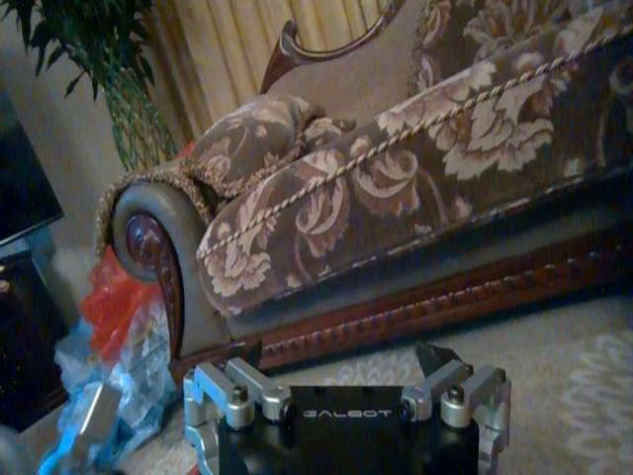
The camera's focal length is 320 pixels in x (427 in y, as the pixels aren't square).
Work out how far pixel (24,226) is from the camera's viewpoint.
1.815 metres
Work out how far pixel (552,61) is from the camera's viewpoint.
0.555 metres
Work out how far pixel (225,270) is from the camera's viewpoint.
0.825 metres
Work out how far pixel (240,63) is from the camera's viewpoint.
2.260 metres
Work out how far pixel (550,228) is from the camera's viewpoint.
0.679 metres
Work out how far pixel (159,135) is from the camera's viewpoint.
1.855 metres
